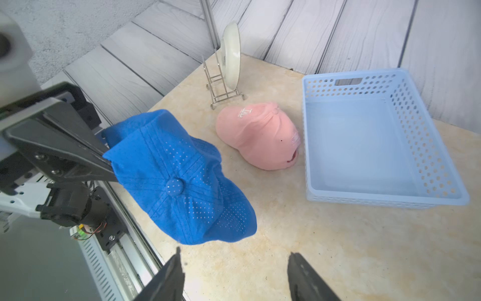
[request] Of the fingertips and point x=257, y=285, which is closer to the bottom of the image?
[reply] point x=257, y=285
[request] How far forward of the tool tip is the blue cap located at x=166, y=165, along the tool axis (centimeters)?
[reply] 6.5 centimetres
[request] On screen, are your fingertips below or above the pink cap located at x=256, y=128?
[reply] below
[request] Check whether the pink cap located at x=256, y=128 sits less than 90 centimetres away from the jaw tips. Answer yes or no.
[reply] yes
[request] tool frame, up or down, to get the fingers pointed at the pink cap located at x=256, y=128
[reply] down
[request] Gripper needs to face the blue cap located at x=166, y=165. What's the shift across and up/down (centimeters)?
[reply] left 6.2 centimetres, then up 1.9 centimetres
